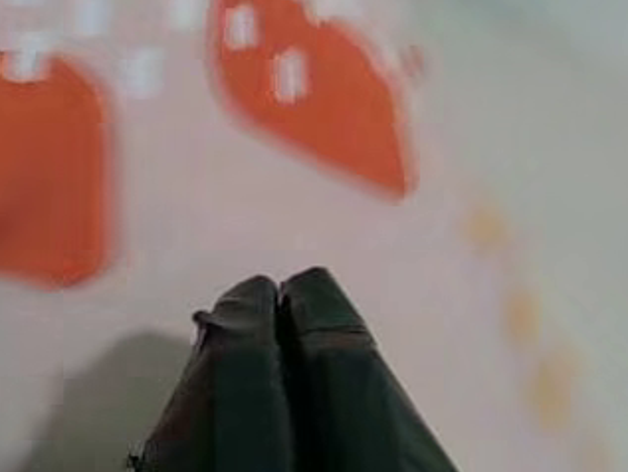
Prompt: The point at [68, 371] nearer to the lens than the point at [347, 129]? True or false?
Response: True.

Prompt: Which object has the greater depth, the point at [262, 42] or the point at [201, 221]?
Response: point at [262, 42]

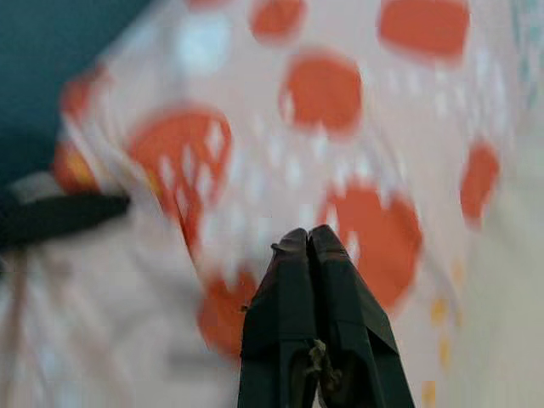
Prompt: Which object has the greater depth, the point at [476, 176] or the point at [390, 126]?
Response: point at [476, 176]

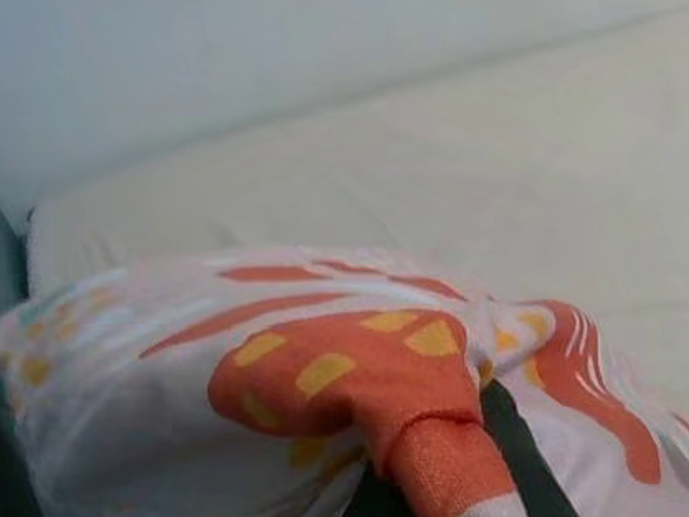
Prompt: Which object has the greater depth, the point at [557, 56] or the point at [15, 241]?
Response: point at [557, 56]

